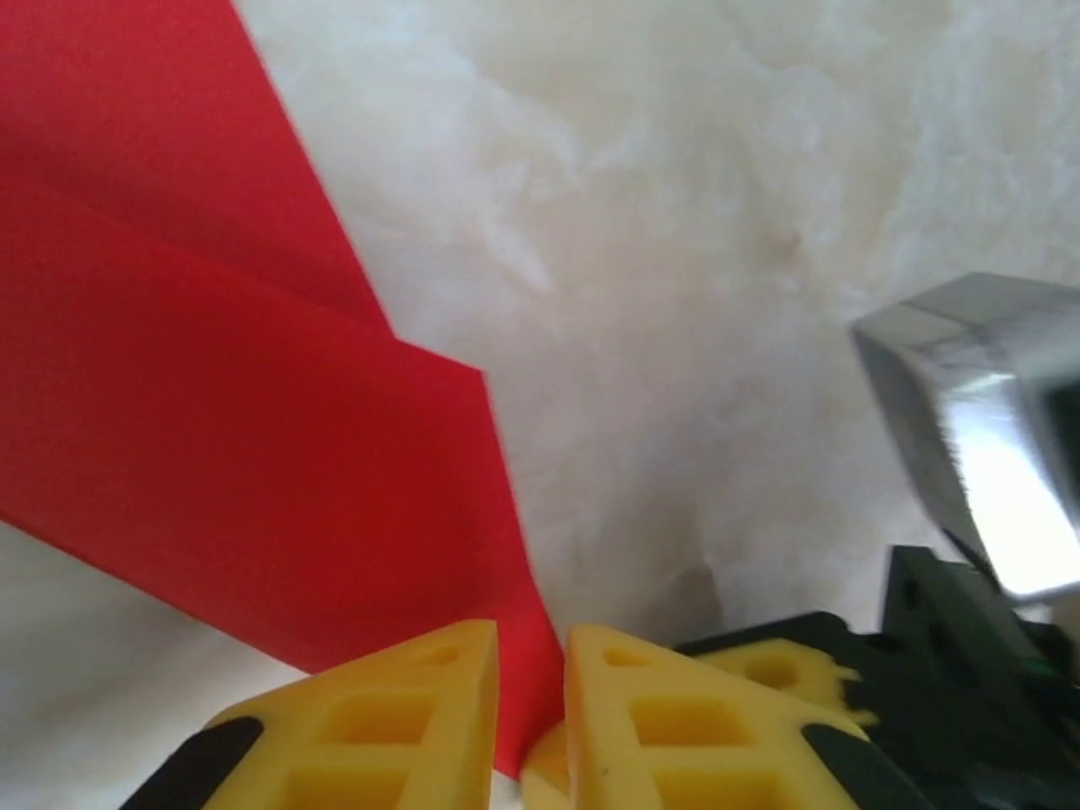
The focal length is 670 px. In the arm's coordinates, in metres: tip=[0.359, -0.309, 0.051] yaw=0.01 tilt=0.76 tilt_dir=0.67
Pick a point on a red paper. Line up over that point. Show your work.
Red paper: at (279, 468)
Where the gripper would land: (426, 598)
Gap right in the picture ≈ -0.026 m
Gap up in the picture ≈ 0.025 m
Picture right, in the arm's axes = (cos(yaw), sin(yaw)) = (cos(0.01), sin(0.01)) = (1.000, 0.010)
Picture up, in the arm's axes = (-sin(yaw), cos(yaw)) = (-0.010, 1.000)
Move = gap right × picture right + gap up × picture up = -0.026 × (1.000, 0.010) + 0.025 × (-0.010, 1.000) = (-0.026, 0.025) m
Goal = tip + move = (0.359, -0.309) + (-0.026, 0.025) = (0.333, -0.284) m
Length of the move = √((-0.026)² + 0.025²) = 0.036 m
Lined up to begin with (within 0.02 m)? 0.036 ≥ 0.02, so no
